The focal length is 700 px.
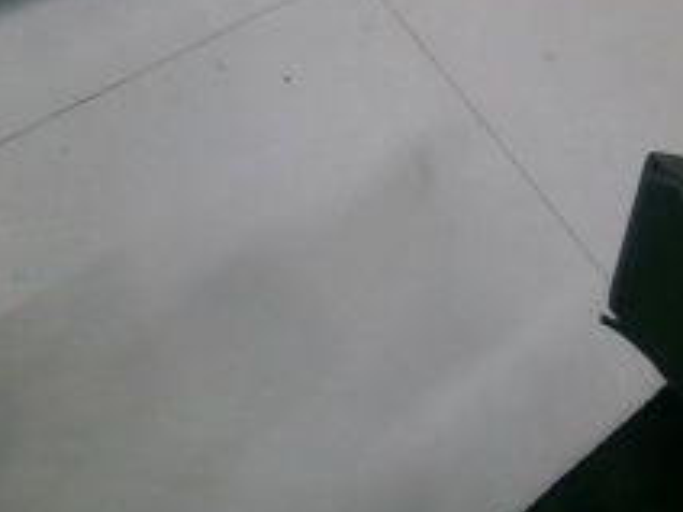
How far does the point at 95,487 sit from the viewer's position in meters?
0.111

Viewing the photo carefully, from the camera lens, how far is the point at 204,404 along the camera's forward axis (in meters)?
0.121

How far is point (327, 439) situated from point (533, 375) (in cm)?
4.3

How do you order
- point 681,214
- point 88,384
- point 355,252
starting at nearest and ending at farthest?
point 681,214, point 88,384, point 355,252

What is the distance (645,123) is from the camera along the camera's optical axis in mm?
168

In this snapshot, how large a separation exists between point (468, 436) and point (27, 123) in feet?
0.334

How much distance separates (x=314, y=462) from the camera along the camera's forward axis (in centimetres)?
12.3

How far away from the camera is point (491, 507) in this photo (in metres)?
0.130

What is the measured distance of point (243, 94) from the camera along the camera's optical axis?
0.142 m

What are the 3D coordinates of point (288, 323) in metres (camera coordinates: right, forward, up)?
(-0.010, 0.130, -0.012)

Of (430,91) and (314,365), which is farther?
(430,91)

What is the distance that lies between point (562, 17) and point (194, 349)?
0.384 feet

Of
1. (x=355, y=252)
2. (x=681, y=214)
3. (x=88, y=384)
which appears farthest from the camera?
(x=355, y=252)

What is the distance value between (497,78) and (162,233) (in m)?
0.083

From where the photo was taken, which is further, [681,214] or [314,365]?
[314,365]

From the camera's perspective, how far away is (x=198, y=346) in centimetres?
12.4

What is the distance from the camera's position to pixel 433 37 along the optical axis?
160 millimetres

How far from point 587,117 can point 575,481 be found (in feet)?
0.258

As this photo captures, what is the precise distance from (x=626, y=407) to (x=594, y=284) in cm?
2.4

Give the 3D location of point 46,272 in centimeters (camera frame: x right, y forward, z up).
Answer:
(-5.3, 12.0, -0.3)

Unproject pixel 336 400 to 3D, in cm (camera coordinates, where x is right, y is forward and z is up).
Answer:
(-0.1, 12.8, -2.6)

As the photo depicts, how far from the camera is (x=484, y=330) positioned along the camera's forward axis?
0.141 m
